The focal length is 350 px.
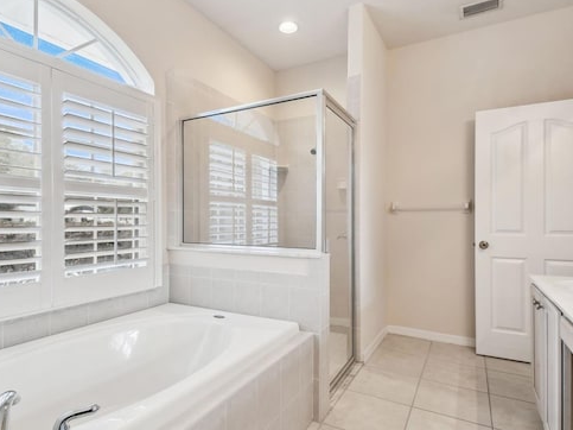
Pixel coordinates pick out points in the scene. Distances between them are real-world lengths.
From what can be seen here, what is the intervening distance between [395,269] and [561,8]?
238 centimetres

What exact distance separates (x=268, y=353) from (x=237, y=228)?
109cm

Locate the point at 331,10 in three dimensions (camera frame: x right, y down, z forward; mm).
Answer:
(342, -1544, 2674)

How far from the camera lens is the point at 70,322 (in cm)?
177

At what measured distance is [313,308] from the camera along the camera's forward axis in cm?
188

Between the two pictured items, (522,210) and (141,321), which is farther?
(522,210)

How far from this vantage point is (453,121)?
9.82 feet

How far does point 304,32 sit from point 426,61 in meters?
1.11

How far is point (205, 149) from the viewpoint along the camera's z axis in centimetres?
251

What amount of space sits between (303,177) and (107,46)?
1432mm

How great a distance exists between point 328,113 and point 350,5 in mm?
1050

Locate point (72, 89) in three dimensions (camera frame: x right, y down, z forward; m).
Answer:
(-1.07, -0.63, 1.77)

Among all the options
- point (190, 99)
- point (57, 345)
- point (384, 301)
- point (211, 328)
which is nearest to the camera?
point (57, 345)

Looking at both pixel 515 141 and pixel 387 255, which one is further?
pixel 387 255

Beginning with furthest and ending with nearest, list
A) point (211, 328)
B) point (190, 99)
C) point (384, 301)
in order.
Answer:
1. point (384, 301)
2. point (190, 99)
3. point (211, 328)

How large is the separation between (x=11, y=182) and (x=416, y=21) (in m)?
2.95

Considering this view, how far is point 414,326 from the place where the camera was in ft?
10.2

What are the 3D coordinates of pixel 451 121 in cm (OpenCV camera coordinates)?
(142, -80, 300)

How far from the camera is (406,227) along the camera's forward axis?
3.15 m

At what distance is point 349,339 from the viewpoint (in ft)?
8.49

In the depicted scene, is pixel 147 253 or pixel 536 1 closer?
pixel 147 253

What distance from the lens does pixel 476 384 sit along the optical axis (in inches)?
87.7

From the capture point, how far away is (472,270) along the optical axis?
2910 millimetres
